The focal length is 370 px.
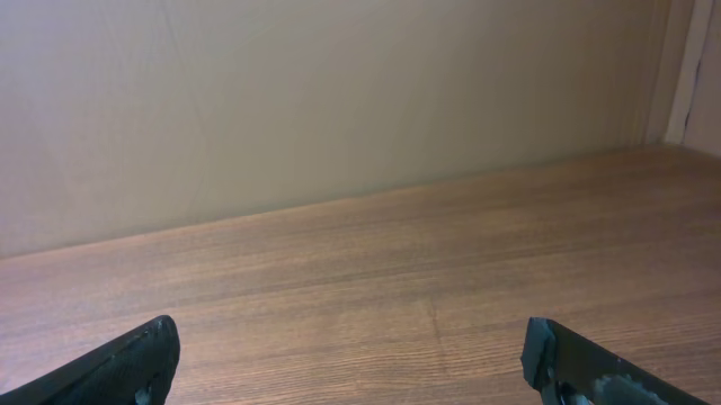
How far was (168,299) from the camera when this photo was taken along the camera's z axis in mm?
453

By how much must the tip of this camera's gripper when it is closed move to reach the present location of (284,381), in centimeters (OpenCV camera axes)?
(-6.2, 12.0, 21.7)

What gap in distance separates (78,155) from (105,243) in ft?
0.51

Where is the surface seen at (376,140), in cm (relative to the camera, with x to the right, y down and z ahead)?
(3.3, -10.2, 61.1)

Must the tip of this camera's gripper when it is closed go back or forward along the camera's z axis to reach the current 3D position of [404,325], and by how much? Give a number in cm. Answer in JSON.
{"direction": "forward", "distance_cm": 25.2}

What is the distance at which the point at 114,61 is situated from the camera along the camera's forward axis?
0.54 m

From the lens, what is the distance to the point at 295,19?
1.746 feet

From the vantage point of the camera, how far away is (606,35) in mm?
558

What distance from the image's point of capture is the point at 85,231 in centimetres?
65.5

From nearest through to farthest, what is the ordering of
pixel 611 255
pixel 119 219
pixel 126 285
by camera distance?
pixel 611 255 < pixel 126 285 < pixel 119 219

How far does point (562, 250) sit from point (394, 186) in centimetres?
30.1

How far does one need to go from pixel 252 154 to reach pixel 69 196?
33.1 cm

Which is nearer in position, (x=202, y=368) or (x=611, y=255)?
(x=202, y=368)

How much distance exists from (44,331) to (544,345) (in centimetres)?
56.1

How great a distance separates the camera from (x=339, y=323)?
0.36m

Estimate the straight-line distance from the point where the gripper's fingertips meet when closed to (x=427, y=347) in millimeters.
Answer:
252

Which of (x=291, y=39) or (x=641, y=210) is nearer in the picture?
(x=641, y=210)

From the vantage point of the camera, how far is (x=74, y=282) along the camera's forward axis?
0.53m

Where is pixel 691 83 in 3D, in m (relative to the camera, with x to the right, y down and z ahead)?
(0.513, -0.181, 0.557)

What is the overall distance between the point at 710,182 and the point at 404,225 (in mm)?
404

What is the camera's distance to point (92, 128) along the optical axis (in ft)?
1.91

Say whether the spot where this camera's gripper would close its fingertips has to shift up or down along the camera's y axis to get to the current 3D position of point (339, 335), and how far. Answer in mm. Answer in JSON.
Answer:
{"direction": "down", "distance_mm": 94}

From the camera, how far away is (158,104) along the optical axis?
57.1 cm

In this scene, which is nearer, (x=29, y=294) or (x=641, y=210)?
(x=641, y=210)

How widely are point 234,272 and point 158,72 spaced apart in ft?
1.08

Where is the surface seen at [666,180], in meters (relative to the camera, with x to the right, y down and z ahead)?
(0.429, -0.029, 0.502)

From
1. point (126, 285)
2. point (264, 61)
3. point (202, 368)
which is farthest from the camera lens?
point (264, 61)
